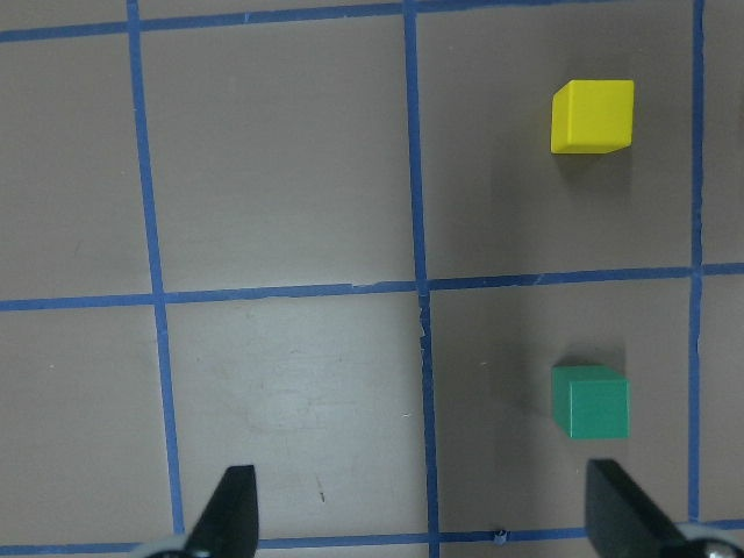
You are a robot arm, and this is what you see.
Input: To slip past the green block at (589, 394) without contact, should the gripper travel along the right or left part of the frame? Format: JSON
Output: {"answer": "left"}
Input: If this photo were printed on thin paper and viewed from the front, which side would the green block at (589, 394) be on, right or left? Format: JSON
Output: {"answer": "right"}
